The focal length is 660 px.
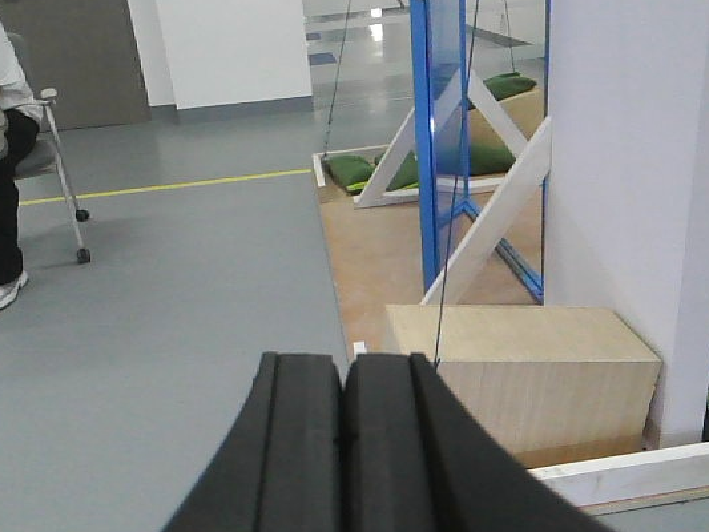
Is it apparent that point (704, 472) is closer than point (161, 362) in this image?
Yes

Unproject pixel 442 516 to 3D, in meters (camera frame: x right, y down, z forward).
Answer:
(0.011, 0.031, 0.084)

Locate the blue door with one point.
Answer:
[444, 103]

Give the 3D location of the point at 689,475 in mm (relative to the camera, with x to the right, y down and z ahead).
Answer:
(629, 393, 1280)

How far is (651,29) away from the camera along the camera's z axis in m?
1.129

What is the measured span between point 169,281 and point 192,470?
3.409 ft

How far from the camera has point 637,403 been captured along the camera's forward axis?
1.288m

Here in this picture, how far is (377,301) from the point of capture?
2.090 metres

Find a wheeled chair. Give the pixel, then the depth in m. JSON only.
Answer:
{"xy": [39, 162], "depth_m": 2.460}

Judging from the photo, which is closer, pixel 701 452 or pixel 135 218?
pixel 701 452

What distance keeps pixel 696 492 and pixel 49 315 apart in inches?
76.76

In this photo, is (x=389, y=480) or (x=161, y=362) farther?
(x=161, y=362)

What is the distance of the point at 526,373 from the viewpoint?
1233 millimetres

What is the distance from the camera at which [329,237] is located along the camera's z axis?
8.476ft

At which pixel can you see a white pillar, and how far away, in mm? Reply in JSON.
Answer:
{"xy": [629, 169], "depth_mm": 1278}

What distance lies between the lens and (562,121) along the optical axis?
1.568 metres

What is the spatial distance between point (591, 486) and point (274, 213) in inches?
77.63

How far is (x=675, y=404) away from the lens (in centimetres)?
127.4

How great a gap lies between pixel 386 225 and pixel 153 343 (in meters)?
1.047

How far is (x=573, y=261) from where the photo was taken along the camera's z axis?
1.624 m
